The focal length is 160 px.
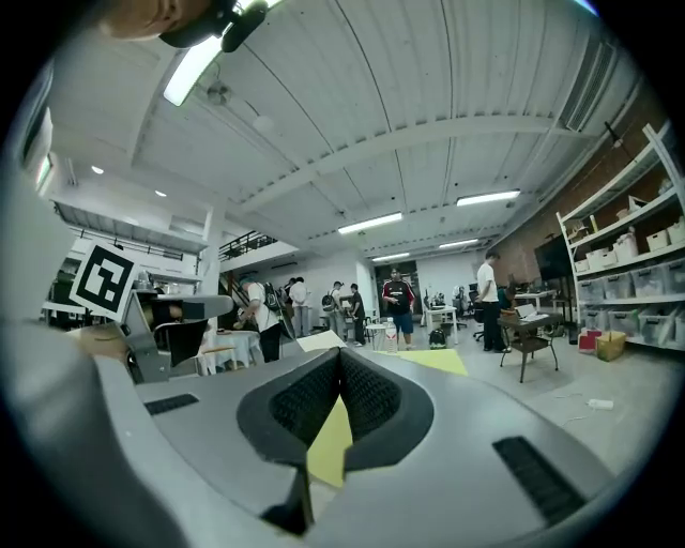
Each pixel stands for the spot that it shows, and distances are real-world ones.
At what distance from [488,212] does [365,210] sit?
10.425ft

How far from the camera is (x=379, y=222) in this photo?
109.08 inches

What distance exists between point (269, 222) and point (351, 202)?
68.49 inches

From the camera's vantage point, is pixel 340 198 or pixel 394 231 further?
pixel 394 231

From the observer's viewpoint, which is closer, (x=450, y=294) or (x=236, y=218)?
(x=236, y=218)

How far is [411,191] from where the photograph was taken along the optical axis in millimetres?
2533

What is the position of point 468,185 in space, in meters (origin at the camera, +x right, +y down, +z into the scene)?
(2.243, -1.513, 2.261)

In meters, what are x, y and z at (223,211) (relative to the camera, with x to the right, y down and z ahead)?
(-1.937, -0.949, 2.170)

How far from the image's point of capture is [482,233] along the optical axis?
410.7 centimetres

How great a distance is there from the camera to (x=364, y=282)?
5347mm

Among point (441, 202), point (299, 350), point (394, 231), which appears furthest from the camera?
point (394, 231)

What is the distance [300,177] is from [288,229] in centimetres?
183.3

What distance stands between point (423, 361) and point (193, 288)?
2.699 meters

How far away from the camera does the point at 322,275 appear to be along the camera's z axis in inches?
207.32

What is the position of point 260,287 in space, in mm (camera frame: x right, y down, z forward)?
(-1022, 215, 1865)

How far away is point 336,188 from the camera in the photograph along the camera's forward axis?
2441mm

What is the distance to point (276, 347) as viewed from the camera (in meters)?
1.835

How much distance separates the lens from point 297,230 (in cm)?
376.4

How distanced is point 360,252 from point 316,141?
4053mm

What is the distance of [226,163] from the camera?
160.4 cm

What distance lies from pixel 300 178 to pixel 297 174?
0.262ft

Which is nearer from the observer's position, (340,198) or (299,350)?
(340,198)

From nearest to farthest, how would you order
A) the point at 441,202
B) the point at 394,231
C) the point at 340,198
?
the point at 340,198 < the point at 441,202 < the point at 394,231
